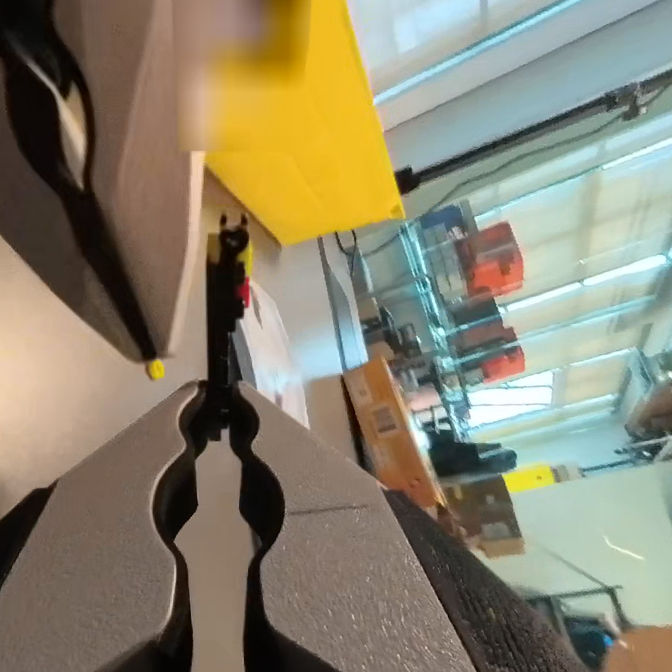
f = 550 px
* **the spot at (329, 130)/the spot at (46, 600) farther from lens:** spot at (329, 130)
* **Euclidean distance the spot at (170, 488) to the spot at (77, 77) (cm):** 6.7
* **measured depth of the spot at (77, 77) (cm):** 8.4
